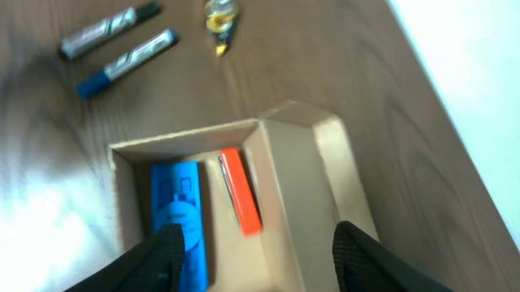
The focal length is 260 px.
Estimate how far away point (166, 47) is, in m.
0.352
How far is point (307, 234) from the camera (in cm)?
25.9
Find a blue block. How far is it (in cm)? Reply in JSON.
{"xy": [175, 189], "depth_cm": 29.6}
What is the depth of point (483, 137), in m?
0.409
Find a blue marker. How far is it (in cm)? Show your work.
Pixel: (131, 60)
Edge pixels: (78, 94), (175, 32)
Span in pixels = sqrt((175 - 78)**2 + (94 - 32)**2) = 115 px
Actual span ~ 14.1 cm
Distance = focal length * actual span / span in pixels = 260 * 14.1 / 115 = 31.9 cm
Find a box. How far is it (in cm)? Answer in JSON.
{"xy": [291, 141], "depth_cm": 29.4}
